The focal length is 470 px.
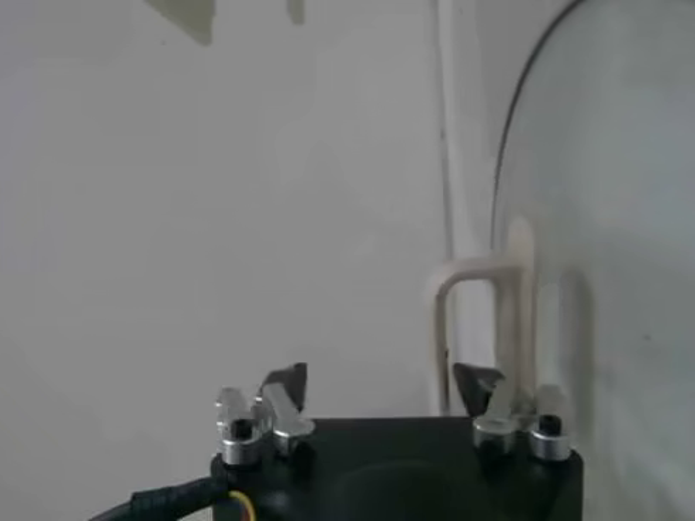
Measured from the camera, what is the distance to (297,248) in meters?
0.57

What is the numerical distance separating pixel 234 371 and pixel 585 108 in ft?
1.69

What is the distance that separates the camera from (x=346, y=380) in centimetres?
58.3

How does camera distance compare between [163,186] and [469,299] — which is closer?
[469,299]

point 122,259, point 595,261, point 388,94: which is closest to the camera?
point 595,261

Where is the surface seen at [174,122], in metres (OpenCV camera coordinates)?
(-0.209, -0.166, 0.565)

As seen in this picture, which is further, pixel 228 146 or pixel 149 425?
pixel 149 425

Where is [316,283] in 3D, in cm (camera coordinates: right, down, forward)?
(-3.8, 2.9, 57.5)

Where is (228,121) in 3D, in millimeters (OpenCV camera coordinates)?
(-143, -167, 562)

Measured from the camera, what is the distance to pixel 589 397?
0.686 ft

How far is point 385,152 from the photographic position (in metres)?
0.55

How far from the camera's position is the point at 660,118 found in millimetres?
146

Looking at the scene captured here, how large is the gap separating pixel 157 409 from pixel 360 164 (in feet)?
1.34

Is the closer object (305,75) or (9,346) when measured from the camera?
(305,75)

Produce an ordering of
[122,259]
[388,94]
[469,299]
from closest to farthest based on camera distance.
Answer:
[469,299] → [388,94] → [122,259]

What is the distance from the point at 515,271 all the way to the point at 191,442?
54.6cm

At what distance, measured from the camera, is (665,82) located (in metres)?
0.14

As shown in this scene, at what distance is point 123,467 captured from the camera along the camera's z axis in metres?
0.62

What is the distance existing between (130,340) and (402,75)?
0.47 meters

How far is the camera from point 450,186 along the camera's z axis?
52.5 cm

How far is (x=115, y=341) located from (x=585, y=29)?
609mm

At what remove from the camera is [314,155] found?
21.99 inches

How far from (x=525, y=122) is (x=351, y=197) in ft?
1.06
